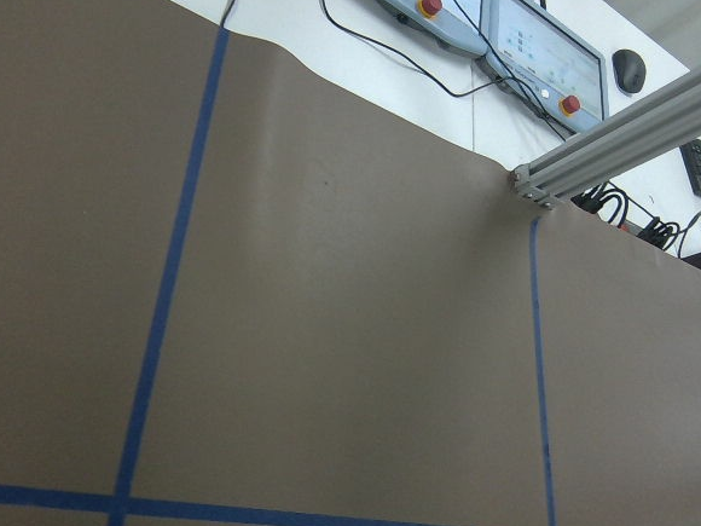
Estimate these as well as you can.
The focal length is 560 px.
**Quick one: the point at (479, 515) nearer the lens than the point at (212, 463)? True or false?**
false

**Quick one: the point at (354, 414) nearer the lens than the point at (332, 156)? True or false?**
true

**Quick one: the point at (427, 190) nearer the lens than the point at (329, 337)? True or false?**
false

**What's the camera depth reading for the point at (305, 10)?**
730 mm

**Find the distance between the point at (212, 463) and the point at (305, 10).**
579 mm

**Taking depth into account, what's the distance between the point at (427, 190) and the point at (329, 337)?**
209 mm

